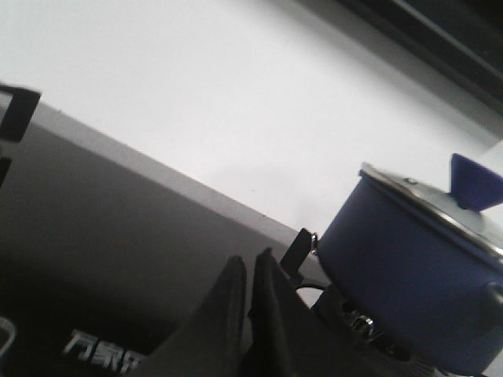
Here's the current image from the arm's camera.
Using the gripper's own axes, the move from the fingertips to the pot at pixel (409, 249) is 11 centimetres right, 7 centimetres down and 14 centimetres forward.
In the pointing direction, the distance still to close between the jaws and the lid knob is 18 centimetres.
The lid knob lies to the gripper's right.
